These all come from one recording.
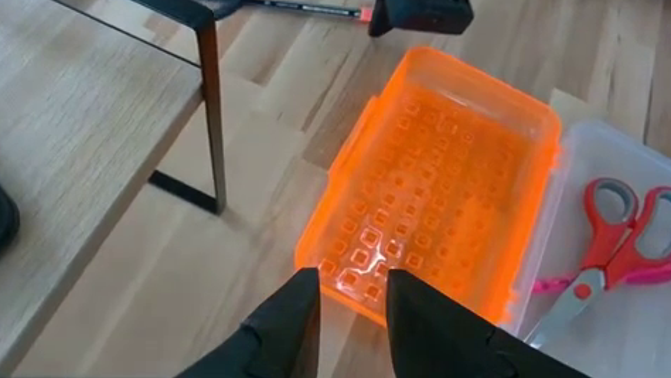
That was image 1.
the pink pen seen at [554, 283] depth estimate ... 325 millimeters
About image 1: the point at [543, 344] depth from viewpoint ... 316 millimeters
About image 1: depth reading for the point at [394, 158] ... 362 millimeters
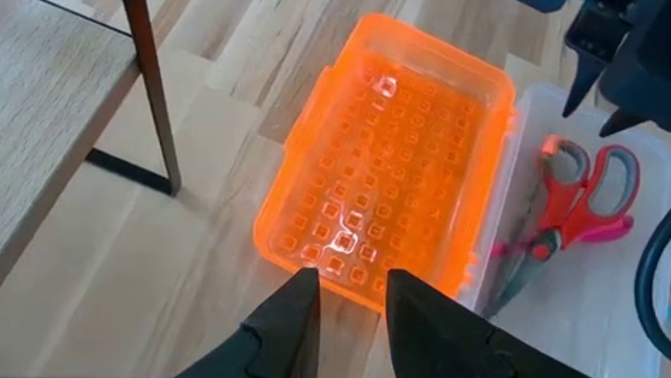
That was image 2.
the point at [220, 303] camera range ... 287 millimeters
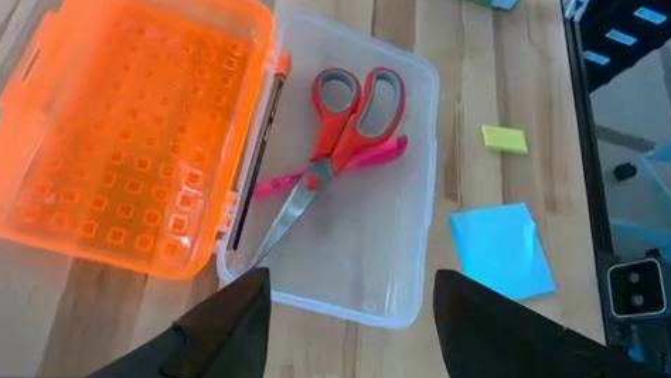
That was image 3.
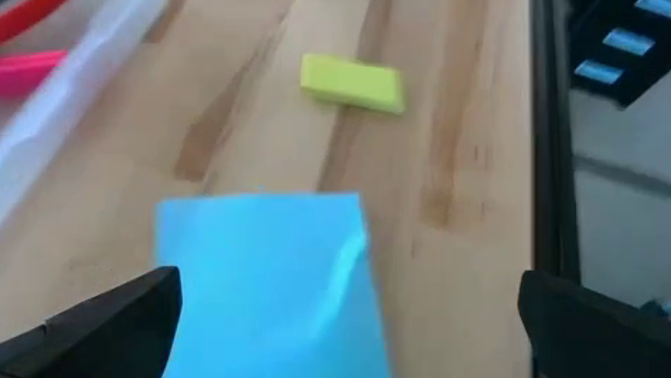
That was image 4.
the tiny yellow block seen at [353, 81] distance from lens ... 219 millimeters
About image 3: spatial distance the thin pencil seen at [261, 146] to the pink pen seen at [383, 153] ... 99 millimeters
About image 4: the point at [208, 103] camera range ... 202 millimeters
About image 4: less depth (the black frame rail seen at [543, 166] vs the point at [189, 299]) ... The point at [189, 299]
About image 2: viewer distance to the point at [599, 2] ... 248 millimeters
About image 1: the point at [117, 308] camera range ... 281 millimeters
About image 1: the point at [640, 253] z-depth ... 335 millimeters
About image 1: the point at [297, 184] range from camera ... 341 millimeters
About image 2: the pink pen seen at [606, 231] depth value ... 350 millimeters
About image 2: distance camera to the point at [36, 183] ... 148 millimeters
